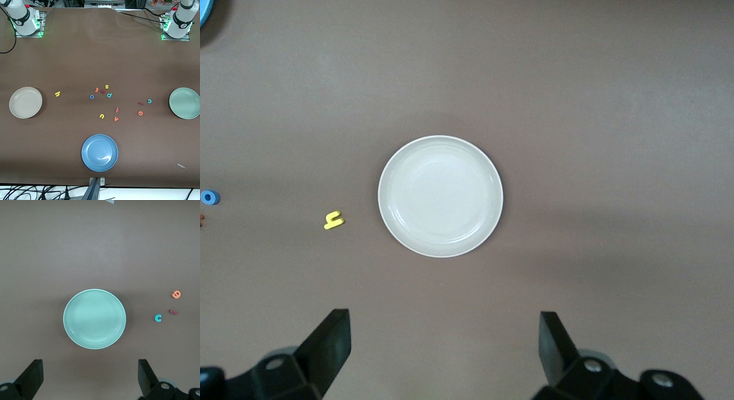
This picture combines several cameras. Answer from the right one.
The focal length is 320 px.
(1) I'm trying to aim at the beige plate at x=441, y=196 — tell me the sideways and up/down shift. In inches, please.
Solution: Left by 1.3 inches / up by 1.0 inches.
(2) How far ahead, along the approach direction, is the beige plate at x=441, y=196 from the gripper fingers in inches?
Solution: ~14.7 inches.
